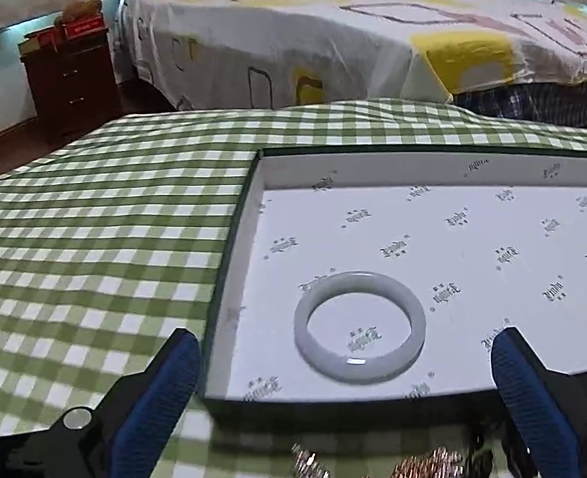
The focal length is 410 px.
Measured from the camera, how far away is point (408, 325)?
211mm

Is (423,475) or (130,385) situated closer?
(130,385)

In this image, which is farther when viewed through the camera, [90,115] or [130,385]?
[90,115]

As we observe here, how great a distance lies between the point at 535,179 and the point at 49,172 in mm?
493

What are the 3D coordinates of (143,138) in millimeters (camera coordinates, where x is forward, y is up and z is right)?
(428, 110, -171)

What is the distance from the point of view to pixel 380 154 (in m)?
0.305

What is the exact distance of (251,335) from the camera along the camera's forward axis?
216mm

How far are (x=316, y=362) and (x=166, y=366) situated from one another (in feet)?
0.368

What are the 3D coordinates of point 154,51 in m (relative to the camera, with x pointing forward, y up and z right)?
(1.408, 0.715, -0.561)

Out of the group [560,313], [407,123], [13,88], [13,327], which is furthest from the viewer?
[13,88]

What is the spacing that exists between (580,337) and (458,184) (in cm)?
16.5

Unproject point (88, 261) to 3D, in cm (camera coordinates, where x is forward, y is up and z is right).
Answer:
(27.6, -1.7, -15.3)

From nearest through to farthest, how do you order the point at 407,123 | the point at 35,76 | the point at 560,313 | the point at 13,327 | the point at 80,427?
the point at 80,427
the point at 560,313
the point at 13,327
the point at 407,123
the point at 35,76

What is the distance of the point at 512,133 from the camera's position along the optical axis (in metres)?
0.360

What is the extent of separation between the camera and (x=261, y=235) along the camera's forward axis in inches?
11.08

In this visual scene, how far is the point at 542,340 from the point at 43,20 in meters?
2.416

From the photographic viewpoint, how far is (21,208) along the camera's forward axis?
1.145 feet

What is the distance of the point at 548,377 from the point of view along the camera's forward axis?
0.076 m

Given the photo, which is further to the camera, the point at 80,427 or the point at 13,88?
the point at 13,88

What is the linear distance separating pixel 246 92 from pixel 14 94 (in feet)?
5.950

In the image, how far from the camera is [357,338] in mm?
209

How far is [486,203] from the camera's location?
0.954 ft

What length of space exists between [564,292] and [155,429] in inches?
9.44
